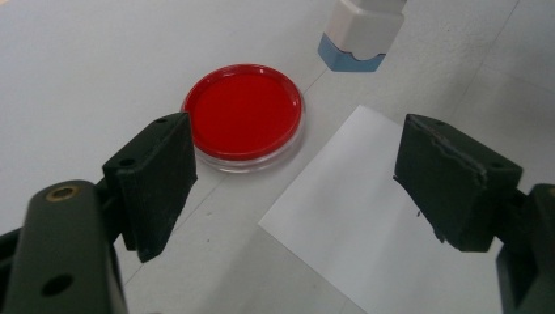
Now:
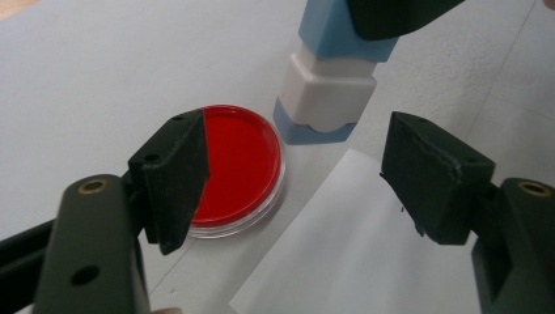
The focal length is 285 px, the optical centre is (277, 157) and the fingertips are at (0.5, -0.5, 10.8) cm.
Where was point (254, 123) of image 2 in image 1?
[274, 78]
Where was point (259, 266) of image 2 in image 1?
[282, 195]
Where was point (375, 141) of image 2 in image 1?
[382, 100]
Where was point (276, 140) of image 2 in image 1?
[297, 91]
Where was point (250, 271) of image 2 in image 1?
[275, 199]
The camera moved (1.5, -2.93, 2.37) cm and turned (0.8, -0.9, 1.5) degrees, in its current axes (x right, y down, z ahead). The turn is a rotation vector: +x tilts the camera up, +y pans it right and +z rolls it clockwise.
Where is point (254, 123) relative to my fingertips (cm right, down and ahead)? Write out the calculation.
Match in image 1: (274, 78)
Lens distortion: small
Without the rotation = (274, 78) rotated by (-0.8, 0.9, -1.5) degrees = (276, 82)
Shift in y = 82 − 123 = -41 px
Pixels from centre = 82 − 157 = -75 px
Depth = (focal length × move down − pixels from centre × move ahead) ÷ shift = (285 × (-2.93) − (-75) × 2.37) ÷ (-41) = (-835.05 − (-177.75)) ÷ (-41) = -657.3 ÷ (-41) = 16.0 cm
Right of the camera = (x − centre x) × depth ÷ focal length = (254 − 277) × 16.0 ÷ 285 = -1.3 cm
Down from the camera = (y − centre y) × depth ÷ focal length = (123 − 157) × 16.0 ÷ 285 = -1.9 cm
From the fingertips = (right, down, depth) − fingertips = (-1.3, -1.9, 16.0) − (0.5, -0.5, 10.8) = (-1.8, -1.4, 5.2) cm
Between the fingers? no
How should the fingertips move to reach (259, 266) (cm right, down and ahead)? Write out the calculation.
Match in image 1: (282, 195)
Lens distortion: small
Without the rotation = (282, 195) rotated by (-0.8, 0.9, -1.5) degrees = (288, 199)
Shift in y = 199 − 266 = -67 px
Pixels from centre = 199 − 157 = 42 px
Depth = (focal length × move down − pixels from centre × move ahead) ÷ shift = (285 × (-2.93) − 42 × 2.37) ÷ (-67) = (-835.05 − 99.54) ÷ (-67) = -934.59 ÷ (-67) = 13.9 cm
Right of the camera = (x − centre x) × depth ÷ focal length = (259 − 277) × 13.9 ÷ 285 = -0.9 cm
Down from the camera = (y − centre y) × depth ÷ focal length = (266 − 157) × 13.9 ÷ 285 = 5.3 cm
From the fingertips = (right, down, depth) − fingertips = (-0.9, 5.3, 13.9) − (0.5, -0.5, 10.8) = (-1.4, 5.8, 3.1) cm
Between the fingers? no
